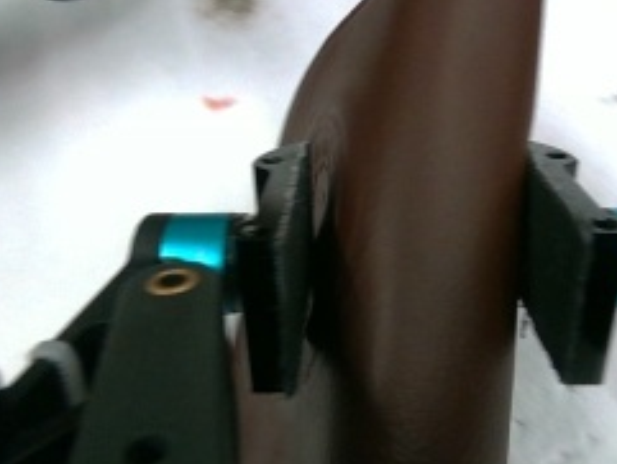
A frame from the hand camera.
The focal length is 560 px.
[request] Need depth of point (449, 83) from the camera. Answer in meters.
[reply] About 0.09 meters.
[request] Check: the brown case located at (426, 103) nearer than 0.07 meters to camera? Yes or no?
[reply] No.
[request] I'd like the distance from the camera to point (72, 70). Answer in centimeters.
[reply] About 25 centimeters.
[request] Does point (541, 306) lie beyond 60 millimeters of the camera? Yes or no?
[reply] Yes.
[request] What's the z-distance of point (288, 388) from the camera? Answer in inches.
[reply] About 3 inches.
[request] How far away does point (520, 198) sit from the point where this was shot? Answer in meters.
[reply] About 0.10 meters.
